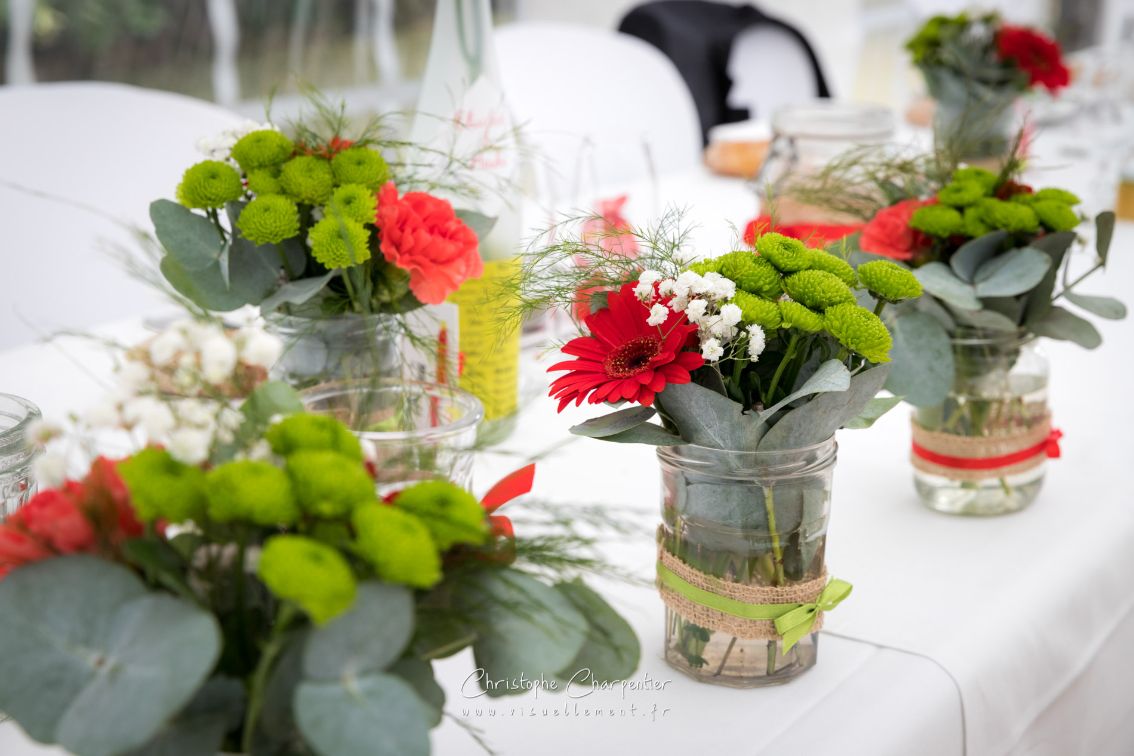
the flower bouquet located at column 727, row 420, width Probably around 15 cm.
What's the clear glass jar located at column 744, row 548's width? I'd say 8 cm.
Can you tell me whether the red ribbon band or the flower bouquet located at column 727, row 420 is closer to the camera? That's the flower bouquet.
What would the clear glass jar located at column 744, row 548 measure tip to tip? I make the clear glass jar located at column 744, row 548 about 11 cm.
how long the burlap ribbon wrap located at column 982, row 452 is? That's around 9 cm.
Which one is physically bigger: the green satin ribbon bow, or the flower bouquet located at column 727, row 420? the flower bouquet
